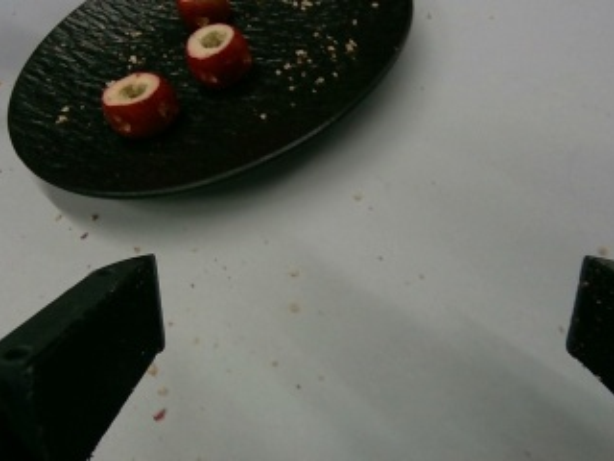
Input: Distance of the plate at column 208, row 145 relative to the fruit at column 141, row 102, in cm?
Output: Around 3.3 centimetres.
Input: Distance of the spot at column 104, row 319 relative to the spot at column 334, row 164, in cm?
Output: Around 12.5 centimetres.
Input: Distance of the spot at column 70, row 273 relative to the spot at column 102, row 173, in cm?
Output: Around 4.4 centimetres.
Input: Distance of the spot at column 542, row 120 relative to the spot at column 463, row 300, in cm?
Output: Around 8.7 centimetres.
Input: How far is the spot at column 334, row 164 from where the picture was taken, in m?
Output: About 0.176 metres from the camera.
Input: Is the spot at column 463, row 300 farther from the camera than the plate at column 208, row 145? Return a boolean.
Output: false
